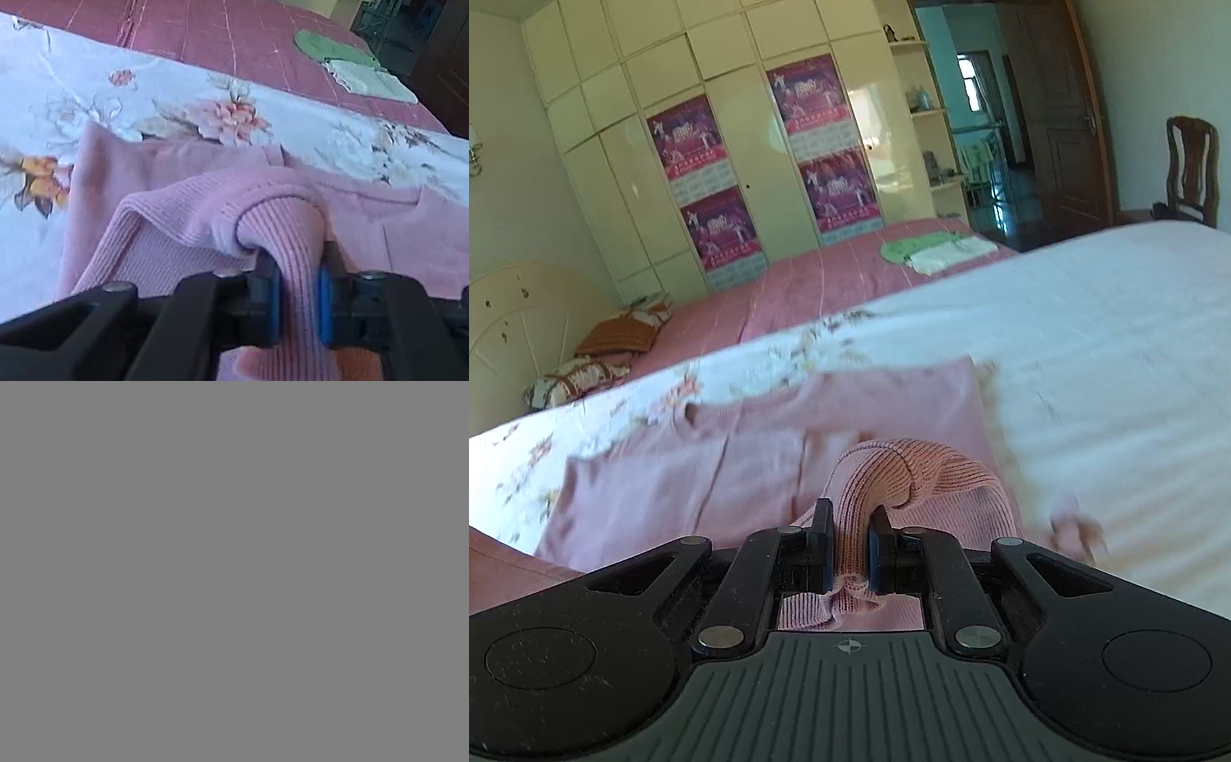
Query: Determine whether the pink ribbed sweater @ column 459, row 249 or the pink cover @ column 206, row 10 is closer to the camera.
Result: The pink ribbed sweater.
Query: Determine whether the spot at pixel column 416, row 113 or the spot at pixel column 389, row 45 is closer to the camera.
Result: The spot at pixel column 416, row 113.
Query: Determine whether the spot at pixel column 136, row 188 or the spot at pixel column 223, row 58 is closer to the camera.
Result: The spot at pixel column 136, row 188.
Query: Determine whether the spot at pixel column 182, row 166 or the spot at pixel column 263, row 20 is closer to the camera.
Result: The spot at pixel column 182, row 166.
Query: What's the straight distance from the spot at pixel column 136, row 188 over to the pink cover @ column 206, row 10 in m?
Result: 1.40 m.
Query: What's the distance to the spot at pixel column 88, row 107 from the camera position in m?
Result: 0.46 m.
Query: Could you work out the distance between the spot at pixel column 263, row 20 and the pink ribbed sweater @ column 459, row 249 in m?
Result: 1.49 m.
